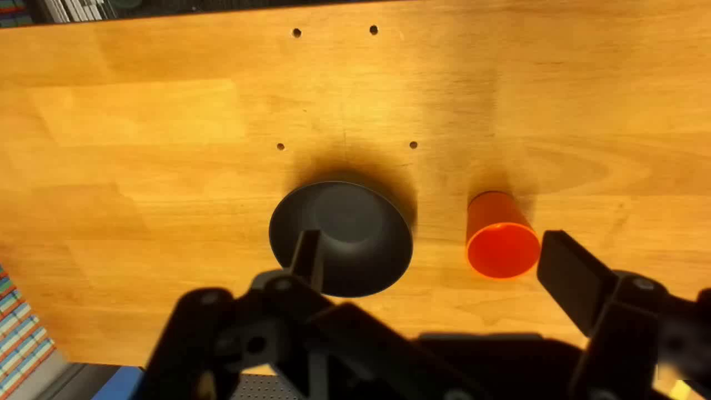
Input: farther from camera: the spot at pixel column 573, row 136 or the spot at pixel column 397, row 361? Tell me briefly.
Output: I'd go with the spot at pixel column 573, row 136.
Input: which of the spot at pixel column 587, row 41 and the spot at pixel column 190, row 93 does the camera see from farther away
Tell me briefly.
Output: The spot at pixel column 190, row 93 is the more distant one.
Input: Judging by depth only, is the spot at pixel column 548, row 139 nearer to the viewer than the spot at pixel column 670, row 318? Yes or no?
Output: No
Input: Let me know the depth of the spot at pixel column 1, row 188. Tell me briefly.
Output: That's 23.5 in.
Input: Using depth, how far is the spot at pixel column 1, row 188 from the spot at pixel column 670, row 318? Tell me briefly.
Output: Best guess: 30.6 in.
Input: What distance separates the spot at pixel column 548, row 139 from the spot at pixel column 573, row 136? Tell me briefly.
Output: About 1.0 in apart.
